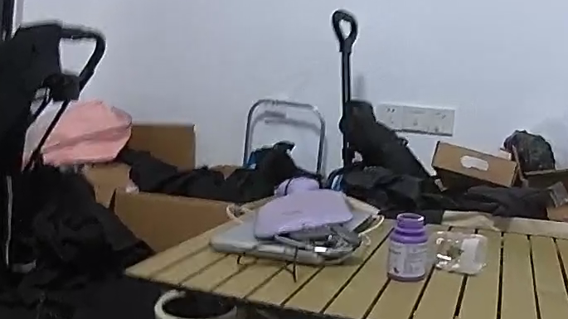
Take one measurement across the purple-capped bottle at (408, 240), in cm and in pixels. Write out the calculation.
Actual size ≈ 10.5 cm
Endpoints: (408, 213), (408, 280)
Apparent size = 280 - 213 = 67 px
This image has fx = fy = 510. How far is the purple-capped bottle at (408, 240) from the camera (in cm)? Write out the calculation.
Depth = focal length × actual size / apparent size = 510 × 10.5 / 67 = 79.9 cm
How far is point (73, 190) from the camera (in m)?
1.160
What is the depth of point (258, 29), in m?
1.733
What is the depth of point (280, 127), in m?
1.776
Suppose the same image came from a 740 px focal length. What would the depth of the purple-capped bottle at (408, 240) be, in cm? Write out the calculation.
Depth = focal length × actual size / apparent size = 740 × 10.5 / 67 = 116.0 cm
